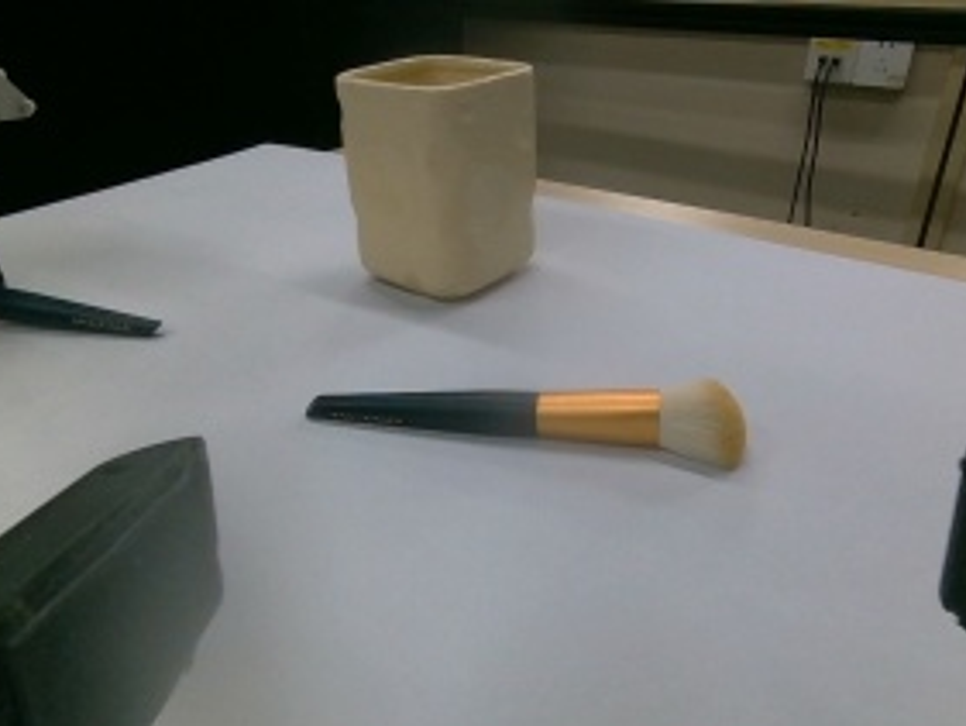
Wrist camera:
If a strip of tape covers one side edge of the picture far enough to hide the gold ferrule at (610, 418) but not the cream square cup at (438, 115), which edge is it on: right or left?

Right

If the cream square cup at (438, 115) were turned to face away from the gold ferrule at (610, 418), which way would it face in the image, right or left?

Left

